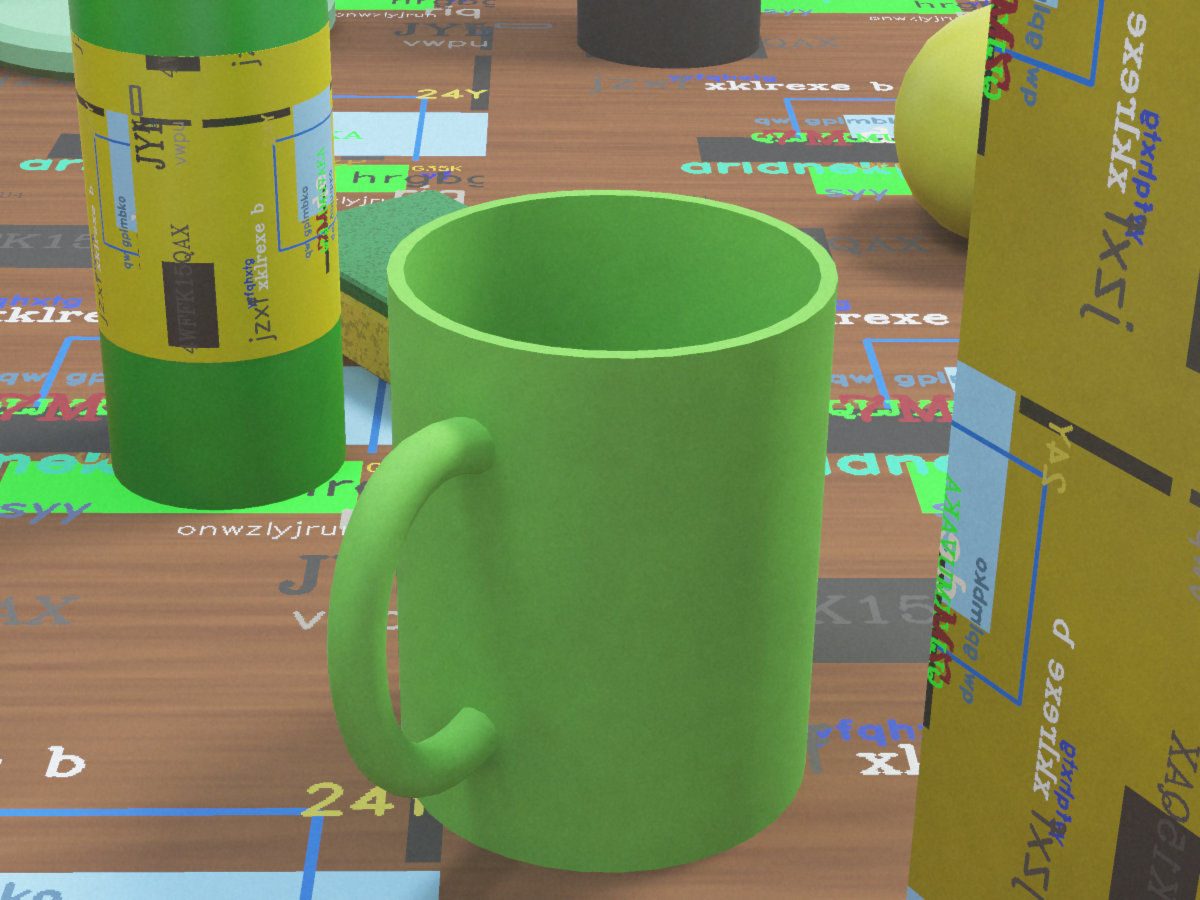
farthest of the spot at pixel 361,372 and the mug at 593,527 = the spot at pixel 361,372
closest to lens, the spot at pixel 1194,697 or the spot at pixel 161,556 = the spot at pixel 1194,697
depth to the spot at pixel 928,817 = 38.3 cm
